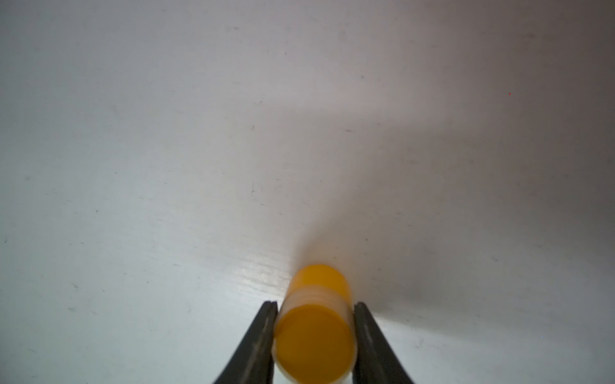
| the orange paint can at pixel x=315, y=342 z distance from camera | 73 millimetres |
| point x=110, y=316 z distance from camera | 131 millimetres |
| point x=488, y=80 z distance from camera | 92 millimetres |
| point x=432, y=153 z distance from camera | 97 millimetres |
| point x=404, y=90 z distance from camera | 96 millimetres |
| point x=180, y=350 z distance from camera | 127 millimetres |
